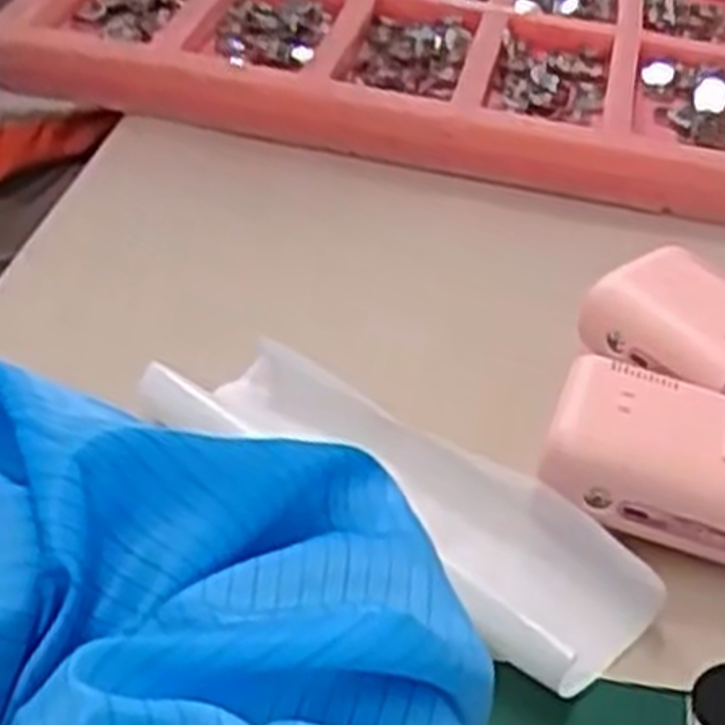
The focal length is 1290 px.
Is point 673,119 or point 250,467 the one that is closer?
point 250,467

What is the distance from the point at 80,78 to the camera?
0.737 meters

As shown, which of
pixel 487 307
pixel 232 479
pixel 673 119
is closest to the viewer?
pixel 232 479

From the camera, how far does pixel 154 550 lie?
0.294m

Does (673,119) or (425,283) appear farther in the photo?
(673,119)

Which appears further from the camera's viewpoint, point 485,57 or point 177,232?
point 485,57

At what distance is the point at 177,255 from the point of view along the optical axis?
0.713 metres

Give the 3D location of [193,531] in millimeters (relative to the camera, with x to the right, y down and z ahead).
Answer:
(-39, 39, 300)

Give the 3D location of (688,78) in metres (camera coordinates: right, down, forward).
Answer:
(0.205, -0.178, 0.812)

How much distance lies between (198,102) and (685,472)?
383 mm

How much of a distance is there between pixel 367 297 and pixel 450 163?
8.6cm

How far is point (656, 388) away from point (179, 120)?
0.357 metres

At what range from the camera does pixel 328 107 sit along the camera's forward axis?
0.712 m

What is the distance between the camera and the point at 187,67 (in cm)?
73.8

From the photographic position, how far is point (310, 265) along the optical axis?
27.80 inches

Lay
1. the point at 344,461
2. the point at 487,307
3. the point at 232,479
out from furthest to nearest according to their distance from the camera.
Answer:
the point at 487,307 → the point at 344,461 → the point at 232,479

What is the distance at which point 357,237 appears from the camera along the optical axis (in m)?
0.710

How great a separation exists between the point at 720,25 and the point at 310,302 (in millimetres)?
443

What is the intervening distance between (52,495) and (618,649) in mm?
225

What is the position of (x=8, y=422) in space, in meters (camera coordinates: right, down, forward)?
(-0.080, 0.014, 0.301)

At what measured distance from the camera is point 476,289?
686 millimetres

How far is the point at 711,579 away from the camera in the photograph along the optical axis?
0.454 meters

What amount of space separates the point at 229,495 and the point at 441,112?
17.26 inches
